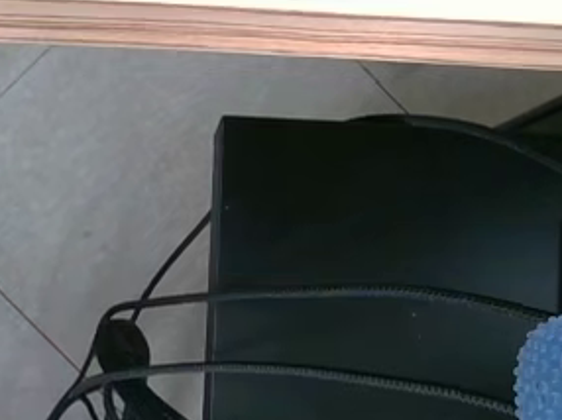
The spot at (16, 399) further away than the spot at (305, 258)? yes
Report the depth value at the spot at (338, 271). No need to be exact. 0.35 m
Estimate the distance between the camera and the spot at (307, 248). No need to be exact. 0.35 m
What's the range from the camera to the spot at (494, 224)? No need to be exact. 0.36 m
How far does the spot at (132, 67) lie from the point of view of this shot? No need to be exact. 0.84 m
